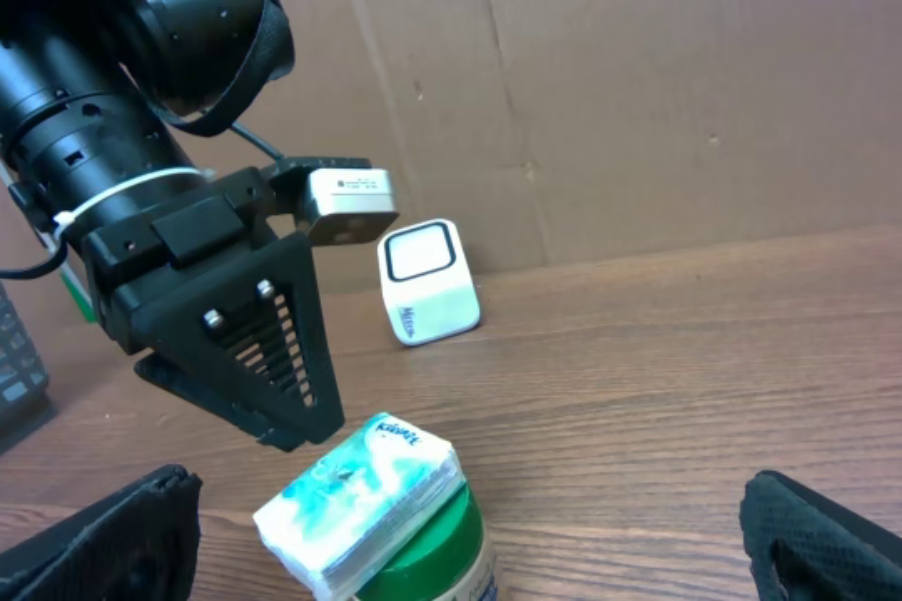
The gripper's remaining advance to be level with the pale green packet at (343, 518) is 8.3 centimeters.
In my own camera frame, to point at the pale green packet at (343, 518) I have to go down.
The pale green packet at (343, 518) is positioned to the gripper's left.
